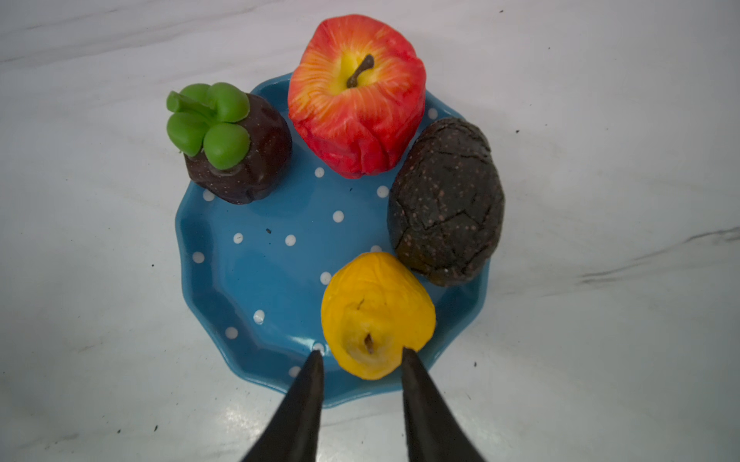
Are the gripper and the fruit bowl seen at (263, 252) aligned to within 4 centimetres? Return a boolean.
False
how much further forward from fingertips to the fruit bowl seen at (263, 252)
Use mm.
82
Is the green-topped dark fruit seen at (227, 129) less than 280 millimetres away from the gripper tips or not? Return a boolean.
True
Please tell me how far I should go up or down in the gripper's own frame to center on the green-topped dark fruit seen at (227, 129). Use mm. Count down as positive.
-69
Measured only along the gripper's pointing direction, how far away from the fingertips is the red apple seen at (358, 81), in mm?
65
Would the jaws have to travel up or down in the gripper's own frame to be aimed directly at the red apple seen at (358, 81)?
up
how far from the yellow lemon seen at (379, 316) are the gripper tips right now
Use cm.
1.9
